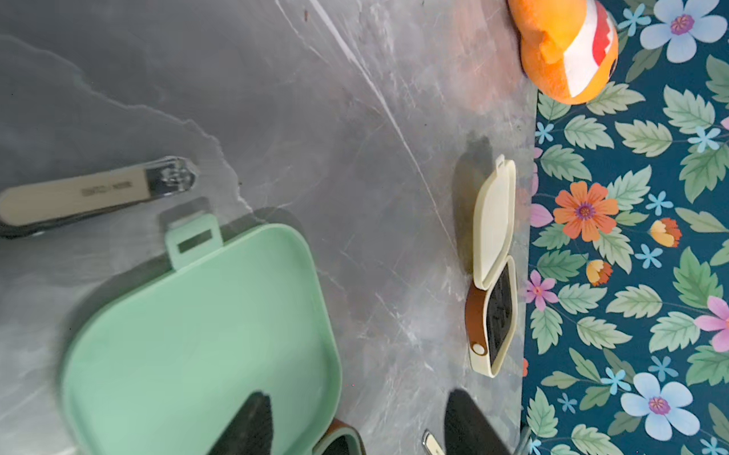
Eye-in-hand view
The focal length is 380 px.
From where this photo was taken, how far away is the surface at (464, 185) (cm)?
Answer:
37.0
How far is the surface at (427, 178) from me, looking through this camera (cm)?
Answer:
30.4
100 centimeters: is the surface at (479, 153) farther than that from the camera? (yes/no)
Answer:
no
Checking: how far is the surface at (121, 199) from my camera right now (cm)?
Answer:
12.5
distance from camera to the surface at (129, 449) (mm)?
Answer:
142
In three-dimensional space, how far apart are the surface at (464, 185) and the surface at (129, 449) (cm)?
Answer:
31.1
